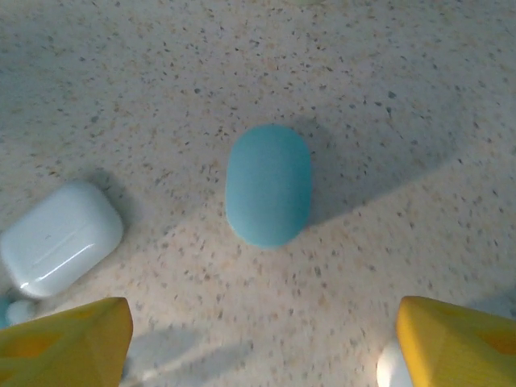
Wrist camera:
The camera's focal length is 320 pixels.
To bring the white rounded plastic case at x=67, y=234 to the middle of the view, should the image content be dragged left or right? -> right
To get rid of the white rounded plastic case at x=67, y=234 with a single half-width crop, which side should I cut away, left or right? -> left
